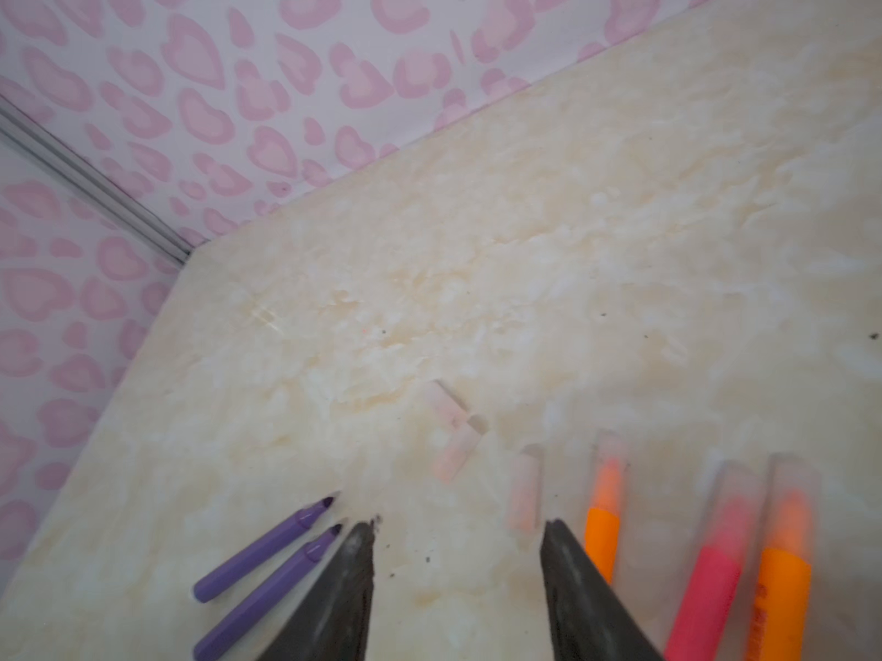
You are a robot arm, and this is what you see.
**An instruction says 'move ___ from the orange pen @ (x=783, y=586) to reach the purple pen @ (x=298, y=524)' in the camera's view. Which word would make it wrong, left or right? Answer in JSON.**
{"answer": "right"}

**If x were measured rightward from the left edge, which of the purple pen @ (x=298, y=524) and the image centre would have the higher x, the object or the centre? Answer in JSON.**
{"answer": "the centre"}

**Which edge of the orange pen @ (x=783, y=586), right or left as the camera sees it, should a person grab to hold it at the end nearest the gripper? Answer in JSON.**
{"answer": "left"}

